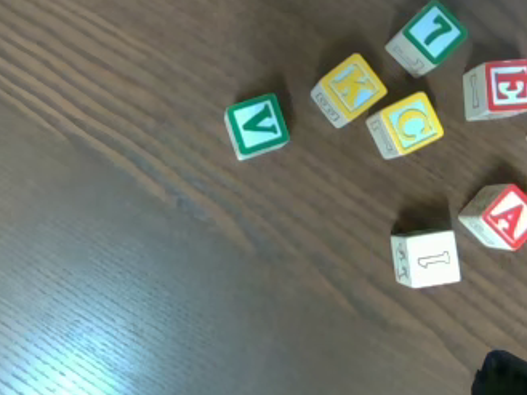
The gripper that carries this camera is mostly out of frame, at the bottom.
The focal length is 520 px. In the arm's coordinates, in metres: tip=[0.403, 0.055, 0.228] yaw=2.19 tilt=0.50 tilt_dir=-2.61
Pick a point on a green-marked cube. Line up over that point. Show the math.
Green-marked cube: pixel (257, 128)
Where the gripper would land: (201, 268)
Error right in the image ≈ 0.030 m
Error up in the image ≈ 0.084 m
Image right, in the arm's axes = (cos(yaw), sin(yaw)) = (cos(2.19), sin(2.19)) = (-0.580, 0.814)
Image up, in the arm's axes = (-sin(yaw), cos(yaw)) = (-0.814, -0.580)
Move = error right * image right + error up * image up = 0.030 * (-0.580, 0.814) + 0.084 * (-0.814, -0.580) = (-0.086, -0.024) m
Goal = tip + move = (0.403, 0.055) + (-0.086, -0.024) = (0.317, 0.031) m
Distance to move = sqrt((-0.086)^2 + (-0.024)^2) = 0.089 m
Lined up before moving (within 0.02 m)? 0.089 >= 0.02, so no
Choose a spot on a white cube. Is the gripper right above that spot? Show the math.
White cube: pixel (425, 251)
Where the gripper would land: (201, 268)
Error right in the image ≈ 0.130 m
Error up in the image ≈ 0.013 m
Image right, in the arm's axes = (cos(yaw), sin(yaw)) = (cos(2.19), sin(2.19)) = (-0.580, 0.814)
Image up, in the arm's axes = (-sin(yaw), cos(yaw)) = (-0.814, -0.580)
Move = error right * image right + error up * image up = 0.130 * (-0.580, 0.814) + 0.013 * (-0.814, -0.580) = (-0.086, 0.098) m
Goal = tip + move = (0.403, 0.055) + (-0.086, 0.098) = (0.317, 0.153) m
Distance to move = sqrt((-0.086)^2 + 0.098^2) = 0.130 m
Lined up (within 0.02 m)? 0.130 >= 0.02, so no
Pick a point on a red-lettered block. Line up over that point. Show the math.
Red-lettered block: pixel (502, 216)
Where the gripper would land: (201, 268)
Error right in the image ≈ 0.176 m
Error up in the image ≈ 0.034 m
Image right, in the arm's axes = (cos(yaw), sin(yaw)) = (cos(2.19), sin(2.19)) = (-0.580, 0.814)
Image up, in the arm's axes = (-sin(yaw), cos(yaw)) = (-0.814, -0.580)
Move = error right * image right + error up * image up = 0.176 * (-0.580, 0.814) + 0.034 * (-0.814, -0.580) = (-0.130, 0.124) m
Goal = tip + move = (0.403, 0.055) + (-0.130, 0.124) = (0.273, 0.179) m
Distance to move = sqrt((-0.130)^2 + 0.124^2) = 0.180 m
Lined up before moving (within 0.02 m)? 0.180 >= 0.02, so no
